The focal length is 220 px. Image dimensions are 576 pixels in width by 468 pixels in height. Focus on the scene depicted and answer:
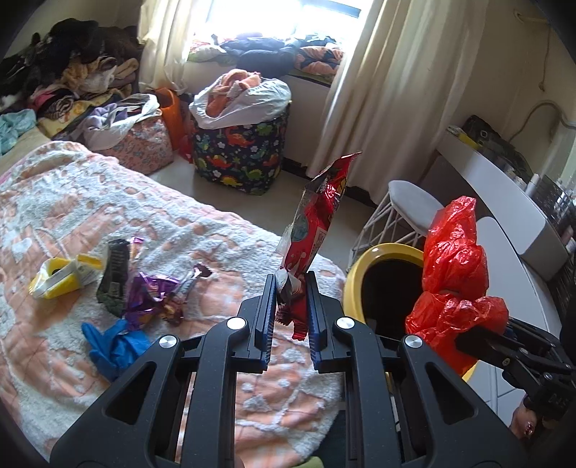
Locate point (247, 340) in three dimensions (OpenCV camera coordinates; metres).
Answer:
(-0.014, 0.040, 0.072)

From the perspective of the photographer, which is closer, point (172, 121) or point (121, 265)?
point (121, 265)

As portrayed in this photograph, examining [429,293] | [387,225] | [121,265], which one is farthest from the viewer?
[387,225]

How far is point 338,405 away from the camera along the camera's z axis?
201 mm

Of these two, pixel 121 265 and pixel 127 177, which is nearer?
pixel 121 265

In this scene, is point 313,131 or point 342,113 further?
point 313,131

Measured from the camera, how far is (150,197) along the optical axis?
0.299 metres

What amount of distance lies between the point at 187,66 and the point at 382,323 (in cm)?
182.0

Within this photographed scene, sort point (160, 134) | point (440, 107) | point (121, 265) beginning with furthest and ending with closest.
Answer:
1. point (160, 134)
2. point (440, 107)
3. point (121, 265)

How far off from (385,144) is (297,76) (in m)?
0.662

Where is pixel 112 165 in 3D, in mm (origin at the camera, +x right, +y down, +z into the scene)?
(-362, -133, 337)

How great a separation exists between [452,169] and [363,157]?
606 millimetres

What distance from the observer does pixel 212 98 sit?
89.6 cm

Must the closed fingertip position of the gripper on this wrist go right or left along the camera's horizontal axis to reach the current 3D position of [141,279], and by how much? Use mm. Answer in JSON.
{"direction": "left", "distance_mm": 142}

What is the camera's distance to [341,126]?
1.083 m

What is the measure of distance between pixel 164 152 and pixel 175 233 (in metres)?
1.194

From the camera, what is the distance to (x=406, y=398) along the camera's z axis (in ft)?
0.157

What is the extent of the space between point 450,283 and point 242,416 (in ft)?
0.652

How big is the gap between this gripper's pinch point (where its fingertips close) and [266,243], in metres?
0.184

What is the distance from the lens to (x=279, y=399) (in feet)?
0.553

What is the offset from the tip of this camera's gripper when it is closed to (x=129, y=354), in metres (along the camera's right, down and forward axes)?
(-0.136, 0.073, 0.001)

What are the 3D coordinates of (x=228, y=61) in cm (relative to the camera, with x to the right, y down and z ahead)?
(-39.3, -111.2, 112.3)

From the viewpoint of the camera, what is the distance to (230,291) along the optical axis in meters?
0.243

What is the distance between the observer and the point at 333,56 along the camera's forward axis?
39.07 inches

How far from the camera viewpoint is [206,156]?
1078 mm

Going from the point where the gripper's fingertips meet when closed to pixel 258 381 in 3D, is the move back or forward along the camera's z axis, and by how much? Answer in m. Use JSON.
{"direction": "forward", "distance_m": 0.045}

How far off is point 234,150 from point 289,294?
102.3 centimetres
